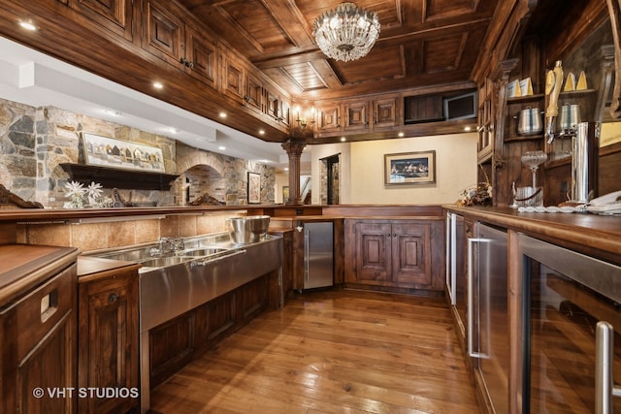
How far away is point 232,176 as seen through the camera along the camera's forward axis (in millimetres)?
7934

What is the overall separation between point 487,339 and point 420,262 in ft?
7.36

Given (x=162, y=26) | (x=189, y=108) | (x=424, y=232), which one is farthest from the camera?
(x=424, y=232)

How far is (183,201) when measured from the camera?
665 cm

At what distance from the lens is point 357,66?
3094 mm

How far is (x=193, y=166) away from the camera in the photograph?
675 centimetres

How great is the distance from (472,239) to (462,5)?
183cm

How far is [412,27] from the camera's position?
7.91ft

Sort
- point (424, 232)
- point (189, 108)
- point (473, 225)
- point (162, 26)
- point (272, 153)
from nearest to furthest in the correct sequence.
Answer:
point (473, 225) → point (162, 26) → point (189, 108) → point (424, 232) → point (272, 153)

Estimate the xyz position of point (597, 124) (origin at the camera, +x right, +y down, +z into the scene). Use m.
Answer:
(1.25, -0.36, 1.29)

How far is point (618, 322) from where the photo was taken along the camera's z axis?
0.47 m

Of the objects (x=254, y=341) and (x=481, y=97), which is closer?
(x=254, y=341)

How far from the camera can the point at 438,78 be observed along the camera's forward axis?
3.31 m

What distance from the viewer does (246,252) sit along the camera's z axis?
100.0 inches

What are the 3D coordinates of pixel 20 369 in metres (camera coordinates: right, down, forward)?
(-0.71, 0.40, 0.72)

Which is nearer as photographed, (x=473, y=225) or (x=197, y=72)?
(x=473, y=225)

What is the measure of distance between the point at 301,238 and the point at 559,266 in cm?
294

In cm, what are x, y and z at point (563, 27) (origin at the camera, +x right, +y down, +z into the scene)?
(177, -126, 207)

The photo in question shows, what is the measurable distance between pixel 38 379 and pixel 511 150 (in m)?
3.12

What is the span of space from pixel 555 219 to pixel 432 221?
276 centimetres

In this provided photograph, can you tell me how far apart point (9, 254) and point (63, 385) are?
0.51 meters

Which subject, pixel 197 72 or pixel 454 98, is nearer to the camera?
pixel 197 72

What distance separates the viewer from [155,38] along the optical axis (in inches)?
77.0
